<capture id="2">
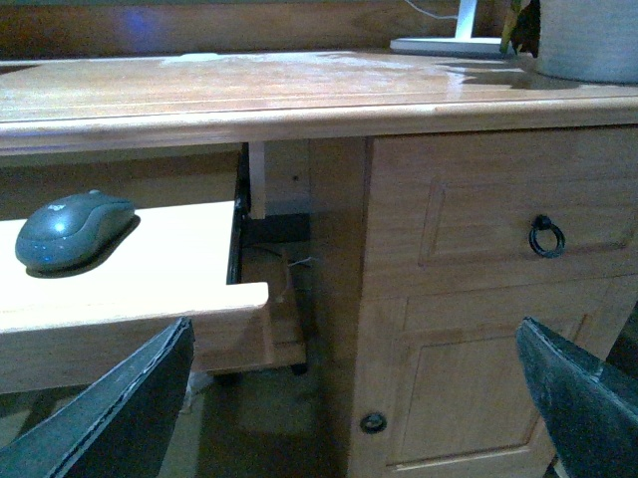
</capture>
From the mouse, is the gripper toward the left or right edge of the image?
right
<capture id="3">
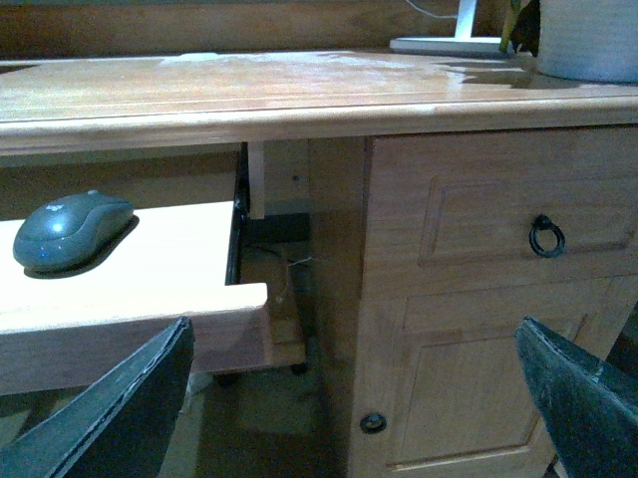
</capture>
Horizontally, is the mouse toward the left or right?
left
